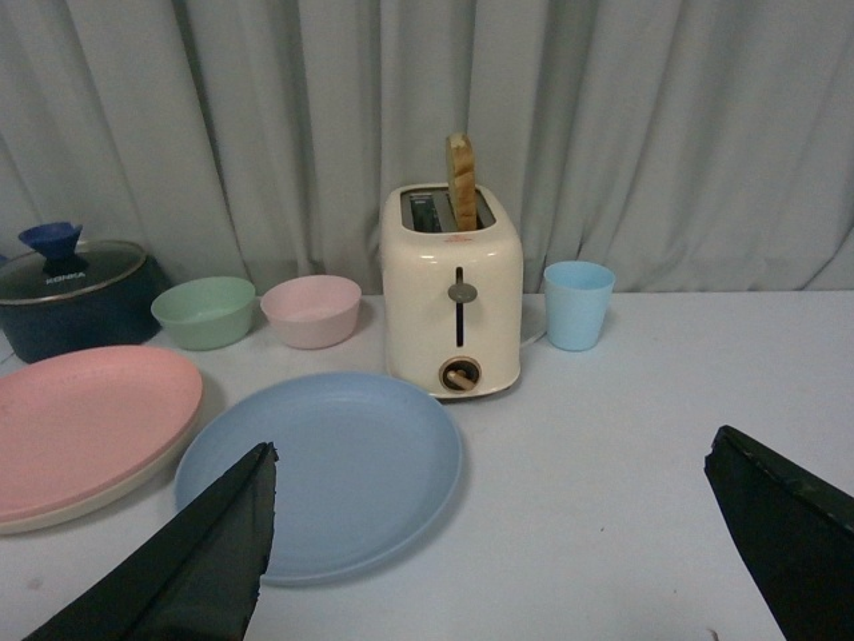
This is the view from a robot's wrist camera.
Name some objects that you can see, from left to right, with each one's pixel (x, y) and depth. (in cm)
1. pink plate: [80, 430], 49.5 cm
2. dark blue pot: [103, 295], 57.6 cm
3. green bowl: [203, 313], 67.5 cm
4. pink bowl: [315, 310], 67.9 cm
5. blue plate: [367, 462], 45.4 cm
6. cream toaster: [453, 297], 44.5 cm
7. bread slice: [461, 162], 50.1 cm
8. light blue cup: [578, 293], 55.8 cm
9. gray curtain: [666, 144], 60.0 cm

